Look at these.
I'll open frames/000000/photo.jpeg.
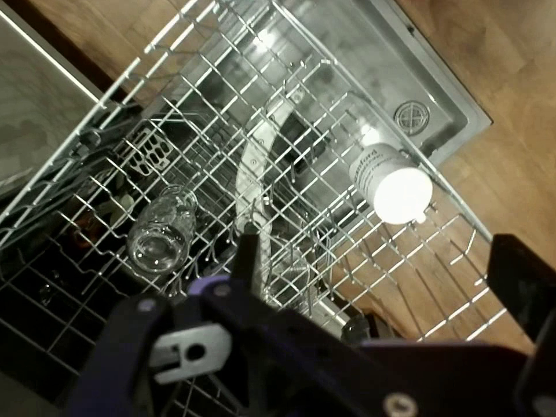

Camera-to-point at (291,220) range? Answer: 704 millimeters
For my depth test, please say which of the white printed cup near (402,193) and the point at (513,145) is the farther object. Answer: the point at (513,145)
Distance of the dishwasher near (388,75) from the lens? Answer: 992 millimeters
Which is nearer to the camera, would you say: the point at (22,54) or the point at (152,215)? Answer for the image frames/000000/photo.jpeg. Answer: the point at (152,215)
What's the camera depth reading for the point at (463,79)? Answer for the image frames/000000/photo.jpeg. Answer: 1183 millimeters
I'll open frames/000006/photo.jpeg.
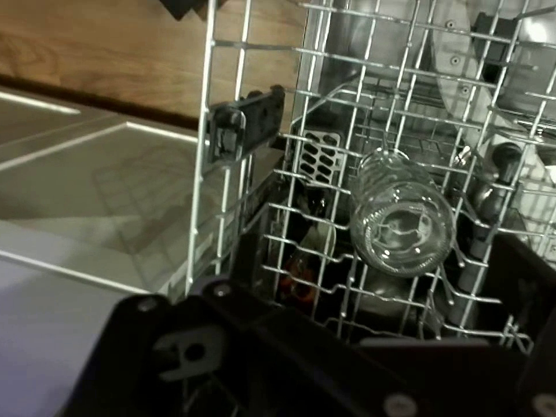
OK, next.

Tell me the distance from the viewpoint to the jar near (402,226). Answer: 304 millimeters
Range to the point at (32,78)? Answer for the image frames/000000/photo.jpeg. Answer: 898 millimeters
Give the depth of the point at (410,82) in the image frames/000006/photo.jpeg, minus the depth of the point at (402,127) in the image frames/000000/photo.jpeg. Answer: -622 millimeters
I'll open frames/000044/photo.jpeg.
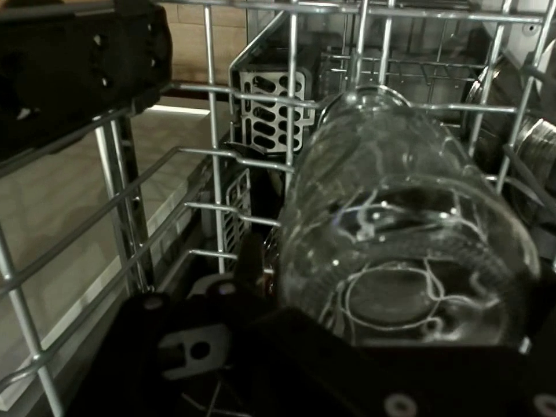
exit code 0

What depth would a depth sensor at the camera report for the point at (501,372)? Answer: 87 millimeters
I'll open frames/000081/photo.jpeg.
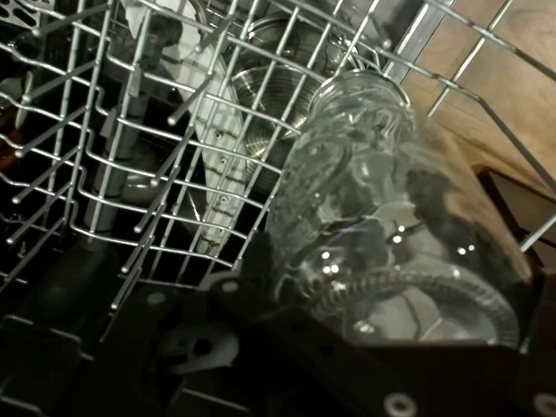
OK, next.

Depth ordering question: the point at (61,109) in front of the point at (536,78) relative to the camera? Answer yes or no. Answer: yes
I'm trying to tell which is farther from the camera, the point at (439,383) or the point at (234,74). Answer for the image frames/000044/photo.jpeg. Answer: the point at (234,74)
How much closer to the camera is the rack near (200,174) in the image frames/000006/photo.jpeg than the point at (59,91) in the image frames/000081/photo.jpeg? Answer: 77 millimeters
